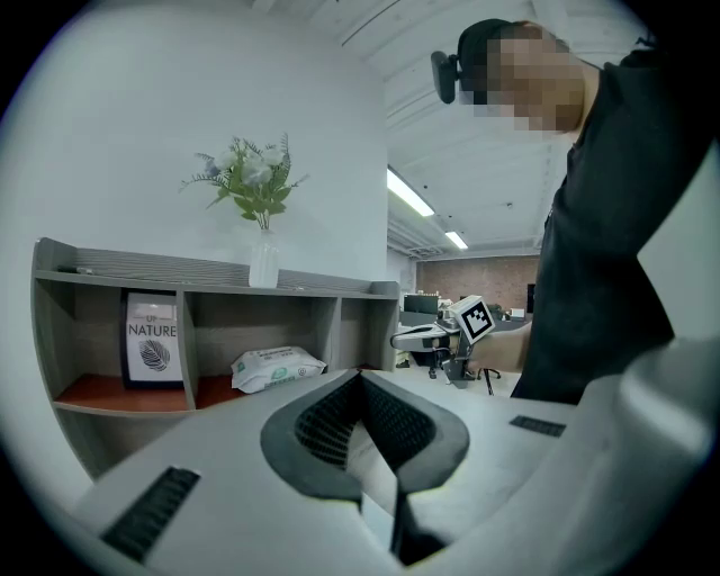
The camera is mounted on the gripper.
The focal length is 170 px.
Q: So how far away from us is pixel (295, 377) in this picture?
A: 33.7cm
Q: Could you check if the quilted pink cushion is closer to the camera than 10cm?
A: I don't see any quilted pink cushion in this image.
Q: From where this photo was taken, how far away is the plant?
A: 31.1cm
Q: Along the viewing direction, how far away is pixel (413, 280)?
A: 513.9cm
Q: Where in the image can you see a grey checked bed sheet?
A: I can't find the grey checked bed sheet in this picture.
